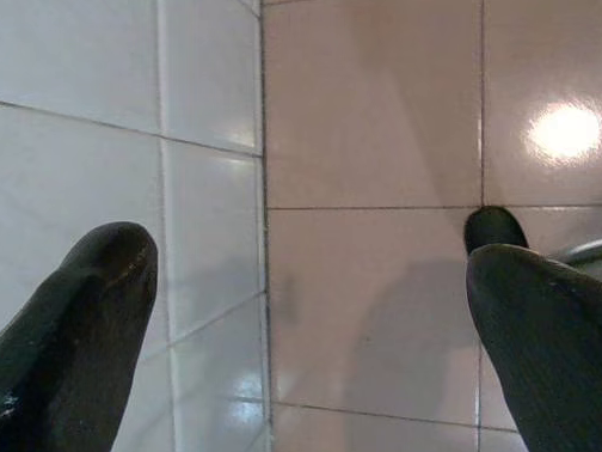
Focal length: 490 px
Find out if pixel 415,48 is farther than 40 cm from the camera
yes
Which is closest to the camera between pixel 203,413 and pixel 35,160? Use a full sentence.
Of pixel 203,413 and pixel 35,160, the one in front from the camera's view is pixel 35,160.
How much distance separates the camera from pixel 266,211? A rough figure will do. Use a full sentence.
Seen from the camera, pixel 266,211 lies at a depth of 70 cm.
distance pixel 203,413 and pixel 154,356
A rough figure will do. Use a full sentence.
The segment joining pixel 203,413 and pixel 154,356 has a length of 13 cm.
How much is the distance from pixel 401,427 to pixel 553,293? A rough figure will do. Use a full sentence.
The estimated distance from pixel 553,293 to pixel 401,427 is 66 cm.
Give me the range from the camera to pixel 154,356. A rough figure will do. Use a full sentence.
The camera sees pixel 154,356 at a depth of 46 cm.
